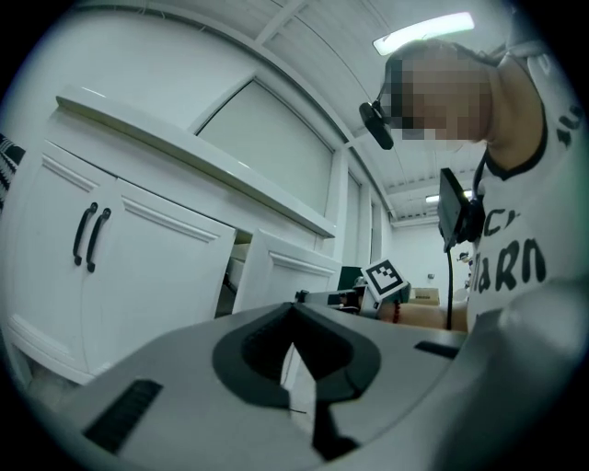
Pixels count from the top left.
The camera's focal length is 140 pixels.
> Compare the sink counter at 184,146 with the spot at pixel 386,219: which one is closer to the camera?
the sink counter at 184,146
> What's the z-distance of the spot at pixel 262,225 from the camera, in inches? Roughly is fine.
approximately 15 in
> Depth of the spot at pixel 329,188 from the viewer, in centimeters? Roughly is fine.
approximately 182 cm
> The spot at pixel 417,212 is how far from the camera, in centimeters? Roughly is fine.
approximately 329 cm
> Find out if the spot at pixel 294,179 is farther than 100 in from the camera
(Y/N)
N
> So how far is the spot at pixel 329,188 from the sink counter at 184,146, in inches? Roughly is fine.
approximately 72 in
